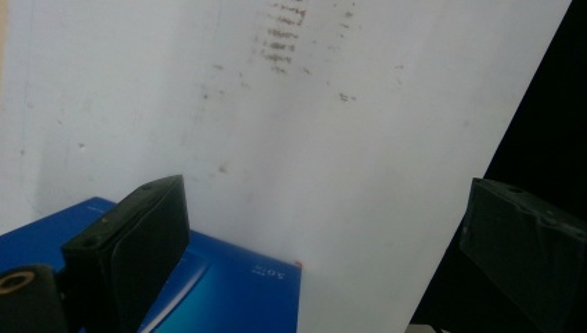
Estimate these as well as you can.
Between the surface at (x=301, y=63) and the surface at (x=452, y=296), which is nearer the lens? Answer: That would be the surface at (x=301, y=63).
Work out how far the surface at (x=335, y=33) is from the camera's viewpoint. In meters, please. Answer: The depth is 0.282 meters.
Camera distance of the surface at (x=342, y=232) in meters? Answer: Roughly 0.325 meters from the viewpoint.
Tell me whether the surface at (x=28, y=140) is closer to the camera than the surface at (x=219, y=314). True or false? Answer: false
Checking: how far is the surface at (x=362, y=235) from my camera right now in meters? Answer: Its depth is about 0.325 meters.
How far from the surface at (x=219, y=314) is the surface at (x=342, y=232) in meters? Answer: Estimated: 0.150 meters.
Now find how far the surface at (x=362, y=235) is from the surface at (x=28, y=140). In meters, please. Answer: Around 0.376 meters.
How far is the surface at (x=335, y=33) from the surface at (x=301, y=63) in meters? Answer: Somewhere around 0.042 meters.
